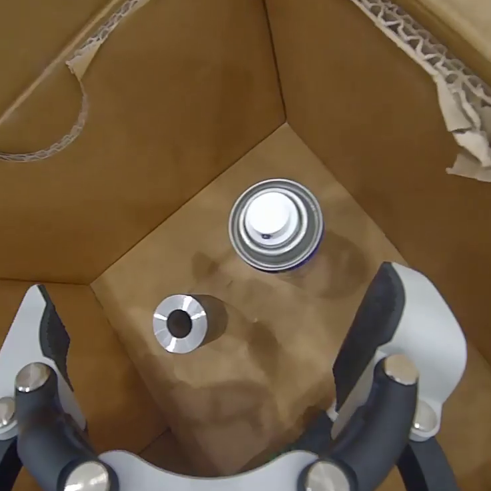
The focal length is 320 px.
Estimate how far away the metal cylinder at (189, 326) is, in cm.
20.6
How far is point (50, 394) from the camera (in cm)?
7.8
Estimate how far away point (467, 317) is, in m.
0.185
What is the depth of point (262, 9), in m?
0.151
